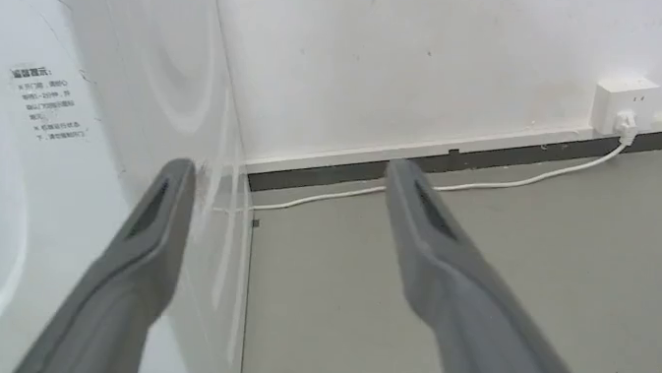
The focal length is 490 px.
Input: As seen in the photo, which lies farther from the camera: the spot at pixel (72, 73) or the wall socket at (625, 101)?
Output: the wall socket at (625, 101)
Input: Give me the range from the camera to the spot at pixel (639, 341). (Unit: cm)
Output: 66.7 cm
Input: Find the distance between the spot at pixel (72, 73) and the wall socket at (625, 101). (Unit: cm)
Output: 93.5 cm
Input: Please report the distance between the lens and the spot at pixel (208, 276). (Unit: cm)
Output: 50.5 cm
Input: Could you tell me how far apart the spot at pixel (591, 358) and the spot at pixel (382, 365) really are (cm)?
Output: 26.1 cm
